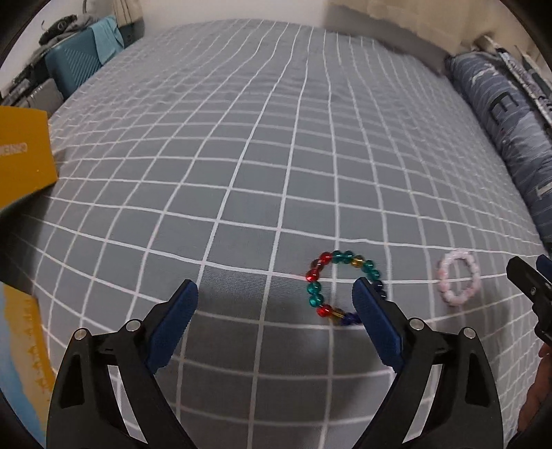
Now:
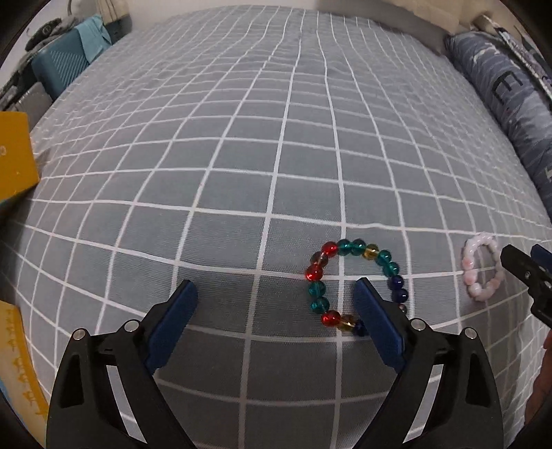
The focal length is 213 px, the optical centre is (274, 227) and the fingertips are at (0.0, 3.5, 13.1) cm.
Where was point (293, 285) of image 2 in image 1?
[297, 284]
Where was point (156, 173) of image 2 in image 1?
[182, 187]
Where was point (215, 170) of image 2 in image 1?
[234, 190]
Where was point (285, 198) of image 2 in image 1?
[292, 216]
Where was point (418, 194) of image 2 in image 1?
[402, 215]
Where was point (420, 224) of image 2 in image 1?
[401, 240]
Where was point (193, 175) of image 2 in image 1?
[216, 192]
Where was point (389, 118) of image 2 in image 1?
[384, 144]
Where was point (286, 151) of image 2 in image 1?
[293, 175]
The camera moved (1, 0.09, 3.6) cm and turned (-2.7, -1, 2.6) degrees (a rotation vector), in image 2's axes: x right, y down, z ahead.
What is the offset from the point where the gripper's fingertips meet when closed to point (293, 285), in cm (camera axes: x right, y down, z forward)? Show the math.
In image 1: (297, 284)
Lens distortion: small
With the camera's turn undone = (297, 284) rotated by (2.7, 1, -2.6) degrees = (303, 272)
Shift in y = 272 - 285 = -13 px
Pixels from centre = 272 - 227 = 45 px
Depth = (focal length * move down - pixels from centre * move ahead) / shift = (213 * 0.09 - 45 * 3.6) / (-13) = (19.17 - 162) / (-13) = -142.83 / (-13) = 11.0 cm
Right of the camera = (x - centre x) * depth / focal length = (293 - 274) * 11.0 / 213 = 1.0 cm
Down from the camera = (y - centre y) * depth / focal length = (285 - 227) * 11.0 / 213 = 3.0 cm
Offset = (right, down, depth) - fingertips = (1.0, 3.0, 11.0) - (0.0, 3.5, 13.1) = (1.0, -0.5, -2.1) cm
Would closing now pinch that exact spot? yes
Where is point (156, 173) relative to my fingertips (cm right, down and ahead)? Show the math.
In image 1: (182, 187)
Lens distortion: too large to triangulate
Depth ~ 15.0 cm
Right of the camera ~ -9.6 cm
Down from the camera ~ -4.3 cm
Offset = (right, down, depth) - fingertips = (-9.6, -4.3, 15.0) - (0.0, 3.5, 13.1) = (-9.6, -7.8, 1.9) cm
Would closing now pinch that exact spot? no
